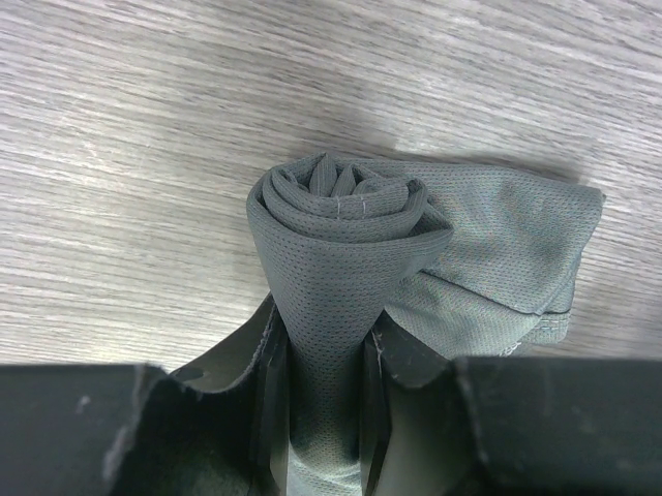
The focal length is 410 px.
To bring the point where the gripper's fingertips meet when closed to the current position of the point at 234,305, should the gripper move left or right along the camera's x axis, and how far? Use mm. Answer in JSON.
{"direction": "left", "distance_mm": 35}

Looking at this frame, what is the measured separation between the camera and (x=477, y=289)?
0.150 meters

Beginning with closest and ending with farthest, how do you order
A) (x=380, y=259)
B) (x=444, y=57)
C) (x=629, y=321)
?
(x=380, y=259) → (x=444, y=57) → (x=629, y=321)

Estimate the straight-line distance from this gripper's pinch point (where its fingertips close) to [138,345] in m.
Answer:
0.081

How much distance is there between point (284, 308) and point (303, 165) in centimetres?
4.5

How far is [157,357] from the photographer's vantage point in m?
0.169

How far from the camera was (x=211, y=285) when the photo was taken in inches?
6.04

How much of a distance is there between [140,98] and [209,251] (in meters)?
0.054

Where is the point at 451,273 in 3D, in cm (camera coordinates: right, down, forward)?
(4.4, 0.8, 14.9)

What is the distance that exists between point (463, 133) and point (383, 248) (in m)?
0.059

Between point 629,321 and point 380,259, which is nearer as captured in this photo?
point 380,259

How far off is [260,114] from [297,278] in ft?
0.188

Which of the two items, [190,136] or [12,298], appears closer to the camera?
[190,136]

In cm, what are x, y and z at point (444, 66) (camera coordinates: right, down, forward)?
(3.3, -5.5, 12.0)

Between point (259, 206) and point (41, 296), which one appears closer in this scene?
point (259, 206)

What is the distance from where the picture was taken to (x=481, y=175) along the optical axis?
0.443ft

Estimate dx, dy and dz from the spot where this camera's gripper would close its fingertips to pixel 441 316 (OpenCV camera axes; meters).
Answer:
(0.045, 0.007, 0.005)

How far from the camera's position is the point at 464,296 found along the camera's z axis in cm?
15.0

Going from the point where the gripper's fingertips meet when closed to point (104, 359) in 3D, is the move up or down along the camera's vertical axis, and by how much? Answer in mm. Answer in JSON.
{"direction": "down", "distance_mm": 27}

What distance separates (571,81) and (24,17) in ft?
0.518

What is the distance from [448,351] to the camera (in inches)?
6.23

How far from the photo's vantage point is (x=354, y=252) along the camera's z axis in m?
0.093

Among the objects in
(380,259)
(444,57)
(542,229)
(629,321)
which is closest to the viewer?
(380,259)

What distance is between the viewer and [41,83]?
0.380 ft

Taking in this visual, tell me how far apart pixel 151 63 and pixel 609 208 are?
161mm

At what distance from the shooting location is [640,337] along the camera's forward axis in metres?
0.181

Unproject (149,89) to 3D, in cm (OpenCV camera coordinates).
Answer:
(-5.4, -4.7, 11.9)
